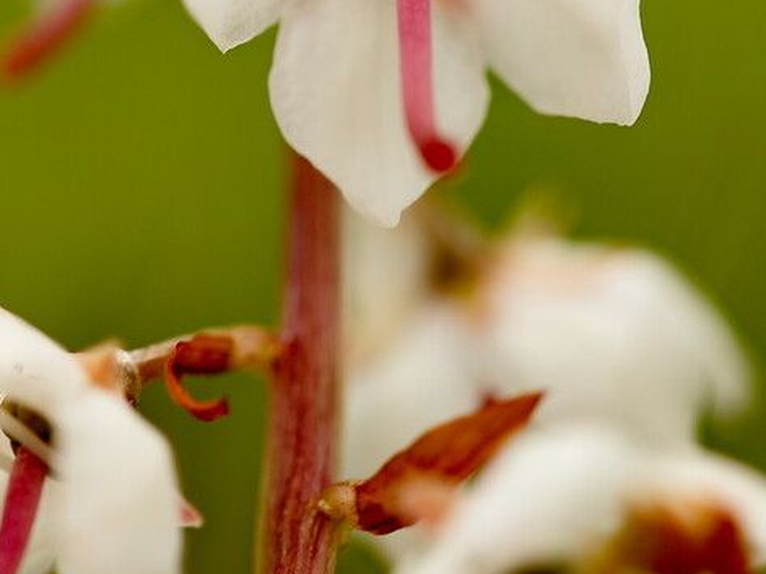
The longest visible dimension of the white petal at 609,340 is 1 cm.
The camera sees the white petal at 609,340 at a depth of 13 cm.
